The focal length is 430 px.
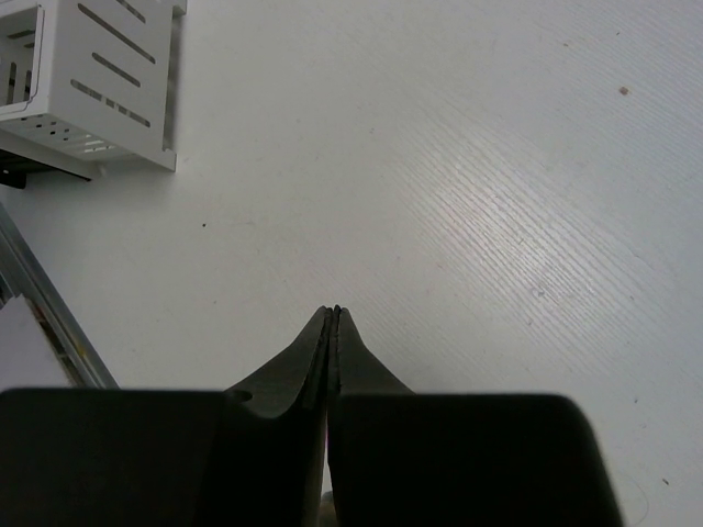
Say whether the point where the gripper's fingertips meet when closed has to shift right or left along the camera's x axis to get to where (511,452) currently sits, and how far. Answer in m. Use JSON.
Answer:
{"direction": "right", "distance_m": 0.018}

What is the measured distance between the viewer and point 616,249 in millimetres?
296

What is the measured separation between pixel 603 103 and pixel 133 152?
0.388 metres

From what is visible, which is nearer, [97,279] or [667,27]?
[667,27]

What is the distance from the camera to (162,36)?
0.412 m

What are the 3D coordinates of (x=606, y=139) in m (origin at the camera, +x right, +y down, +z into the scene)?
(0.183, -0.094, 0.306)

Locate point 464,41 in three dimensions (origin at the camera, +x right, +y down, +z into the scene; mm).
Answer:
(91, -186, 347)

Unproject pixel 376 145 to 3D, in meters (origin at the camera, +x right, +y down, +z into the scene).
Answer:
(0.020, -0.105, 0.361)

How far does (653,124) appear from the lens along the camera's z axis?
0.978ft

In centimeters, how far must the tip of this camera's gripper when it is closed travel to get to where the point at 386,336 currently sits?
19.7

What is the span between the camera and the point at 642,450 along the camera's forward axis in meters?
0.278

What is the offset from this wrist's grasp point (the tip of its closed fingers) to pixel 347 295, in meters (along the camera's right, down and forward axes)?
(0.003, 0.005, 0.205)

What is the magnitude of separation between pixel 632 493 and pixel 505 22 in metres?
0.353

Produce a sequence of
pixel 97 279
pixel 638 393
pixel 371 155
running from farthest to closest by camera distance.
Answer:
pixel 97 279 > pixel 371 155 > pixel 638 393

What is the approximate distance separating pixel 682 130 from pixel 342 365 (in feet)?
1.063

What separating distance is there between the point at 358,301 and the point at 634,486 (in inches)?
8.88

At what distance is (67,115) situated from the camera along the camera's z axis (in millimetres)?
322

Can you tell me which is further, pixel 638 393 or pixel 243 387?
pixel 638 393

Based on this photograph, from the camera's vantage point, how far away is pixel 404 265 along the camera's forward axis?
1.122ft

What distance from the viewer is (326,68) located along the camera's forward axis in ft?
1.260

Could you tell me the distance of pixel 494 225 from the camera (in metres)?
0.324

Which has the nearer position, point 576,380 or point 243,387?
point 243,387

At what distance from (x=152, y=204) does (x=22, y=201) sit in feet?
0.622

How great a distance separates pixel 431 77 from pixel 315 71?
106mm

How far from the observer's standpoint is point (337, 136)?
37.3cm

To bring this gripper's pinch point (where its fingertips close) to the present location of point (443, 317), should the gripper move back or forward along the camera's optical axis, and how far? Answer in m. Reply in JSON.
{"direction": "forward", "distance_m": 0.179}

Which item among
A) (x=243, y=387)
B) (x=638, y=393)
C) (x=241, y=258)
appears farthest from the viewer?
(x=241, y=258)
